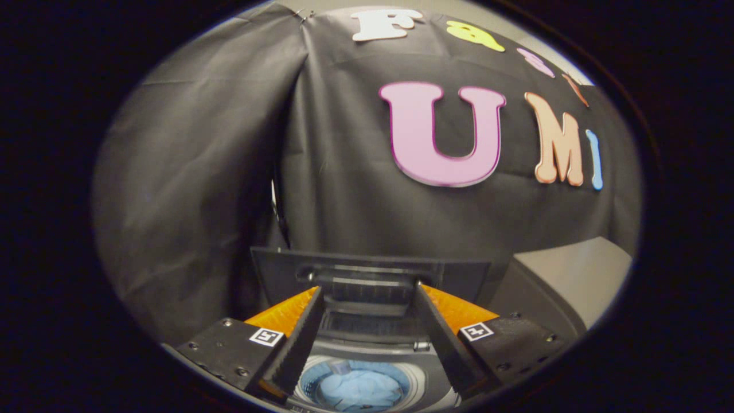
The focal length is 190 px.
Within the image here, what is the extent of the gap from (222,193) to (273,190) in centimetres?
18.4

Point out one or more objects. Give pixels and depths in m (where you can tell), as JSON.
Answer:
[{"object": "washing machine", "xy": [373, 348]}, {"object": "light blue garment", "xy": [359, 392]}, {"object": "dark lid", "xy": [459, 275], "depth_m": 0.209}]

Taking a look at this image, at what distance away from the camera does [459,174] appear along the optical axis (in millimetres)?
394

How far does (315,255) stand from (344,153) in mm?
302

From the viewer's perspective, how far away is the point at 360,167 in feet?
1.427

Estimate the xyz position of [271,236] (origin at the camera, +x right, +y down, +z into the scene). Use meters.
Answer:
(-0.251, 0.064, 0.421)

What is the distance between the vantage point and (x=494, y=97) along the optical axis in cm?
28.1

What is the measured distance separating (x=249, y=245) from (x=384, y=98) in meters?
0.479

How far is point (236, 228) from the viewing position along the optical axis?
28.5 cm

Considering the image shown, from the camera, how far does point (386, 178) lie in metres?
0.436

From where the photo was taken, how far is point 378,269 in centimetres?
22.0

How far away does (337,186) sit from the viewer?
452 millimetres

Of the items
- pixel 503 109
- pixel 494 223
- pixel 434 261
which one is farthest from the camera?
pixel 494 223

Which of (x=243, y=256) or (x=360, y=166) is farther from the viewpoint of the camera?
(x=360, y=166)

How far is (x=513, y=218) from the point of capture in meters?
0.397

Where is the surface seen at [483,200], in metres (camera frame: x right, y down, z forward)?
(0.274, -0.039, 0.404)

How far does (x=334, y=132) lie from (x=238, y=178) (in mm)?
254
